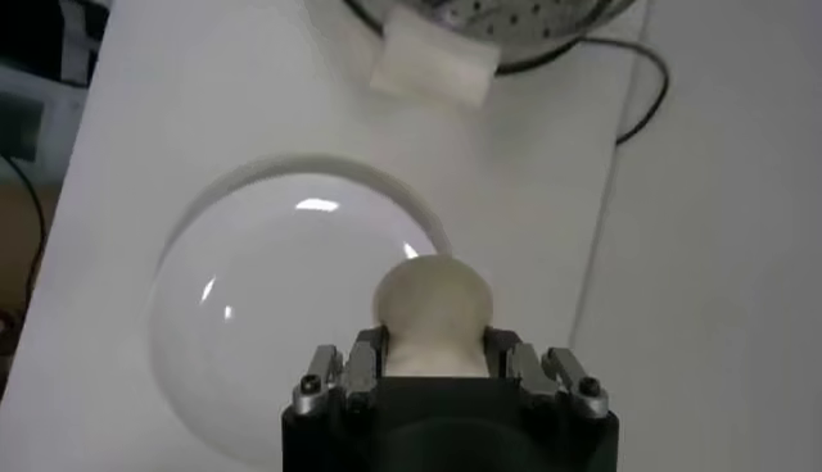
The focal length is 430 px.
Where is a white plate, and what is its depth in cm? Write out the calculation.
Location: (292, 236)
Edges: (176, 410), (366, 168)
Size in the image = sqrt((366 - 176)^2 + (410 - 168)^2) = 308 px
Actual size ≈ 31.3 cm
Depth = focal length * actual size / size in the image = 430 * 31.3 / 308 = 43.7 cm
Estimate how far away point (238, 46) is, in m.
0.442
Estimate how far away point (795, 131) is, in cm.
61.3
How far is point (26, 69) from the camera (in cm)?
78.9
